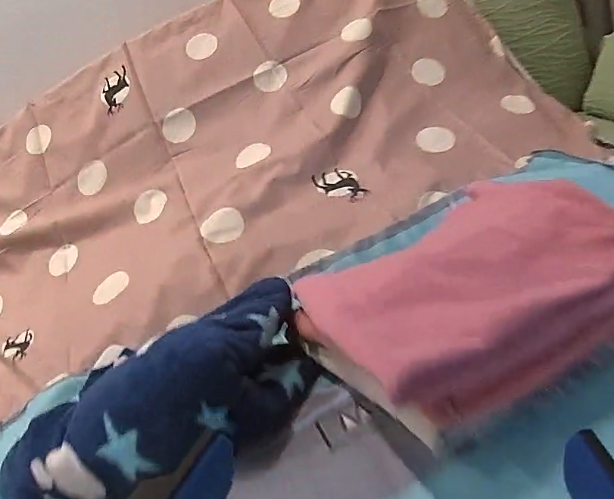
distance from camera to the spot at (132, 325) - 0.576m.
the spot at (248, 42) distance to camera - 0.924m.
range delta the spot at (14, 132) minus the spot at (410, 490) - 0.708m.
